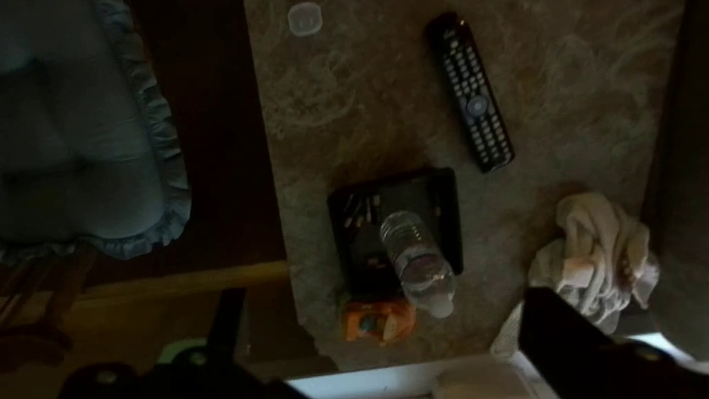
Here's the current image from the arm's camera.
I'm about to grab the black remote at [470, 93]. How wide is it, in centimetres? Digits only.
4.9
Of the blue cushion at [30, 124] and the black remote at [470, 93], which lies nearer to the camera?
black remote
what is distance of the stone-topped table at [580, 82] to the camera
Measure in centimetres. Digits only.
66.2
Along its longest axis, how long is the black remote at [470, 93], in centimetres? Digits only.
21.1
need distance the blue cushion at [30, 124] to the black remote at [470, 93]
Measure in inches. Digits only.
25.2
